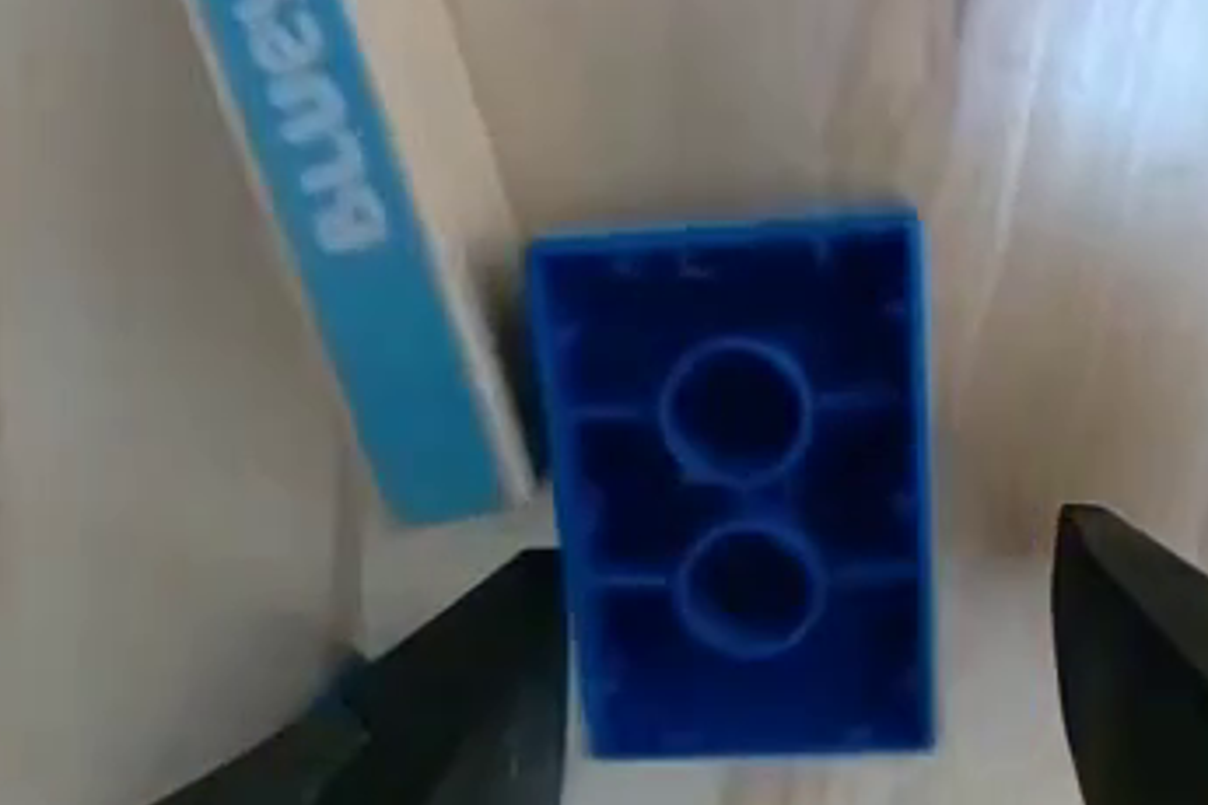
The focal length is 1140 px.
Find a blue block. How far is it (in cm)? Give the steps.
Position in the image: (733, 330)
Endpoints: (724, 226), (741, 754)
Size in the image = √((741 - 724)² + (754 - 226)²) = 528 px
Real size ≈ 4.8 cm
Distance = focal length · real size / size in the image = 1140 · 4.8 / 528 = 10.4 cm
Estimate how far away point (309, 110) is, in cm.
9.1
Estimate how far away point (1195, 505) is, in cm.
11.6
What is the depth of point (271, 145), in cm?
9.3
